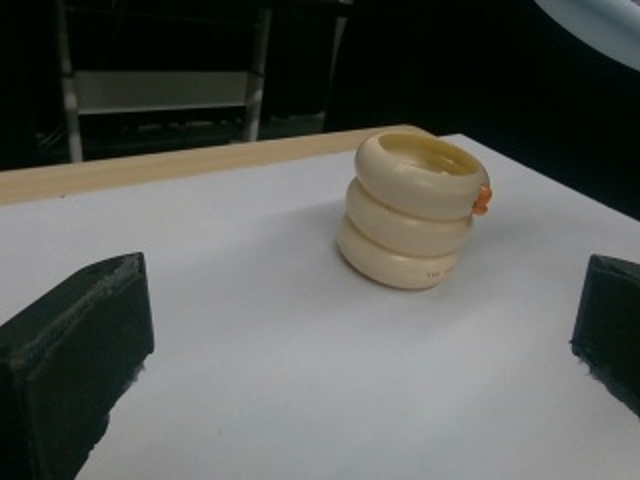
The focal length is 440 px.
Estimate the distance between the camera and the spot at column 459, row 453. I need it in inches. Roughly is fine.
~9 inches
Kindly provide the distance between the spot at column 331, row 177 and the spot at column 477, row 269. I need it in inches. Roughly is fine.
~7 inches
What's the distance from my viewpoint to the spot at column 331, row 177, in inches? Roughly is fine.
~19 inches
What depth does the camera see the spot at column 595, row 411 at, in inches? Roughly is fine.
~11 inches
Which of the spot at column 435, row 395 or the spot at column 477, row 269 is the shorter distance from the camera?
The spot at column 435, row 395
Okay, the spot at column 595, row 117 versus the spot at column 595, row 281: which one's closer to the camera?
The spot at column 595, row 281
How far from the spot at column 595, row 411 is the spot at column 459, row 453, in inches? Roughly is fine.
~4 inches
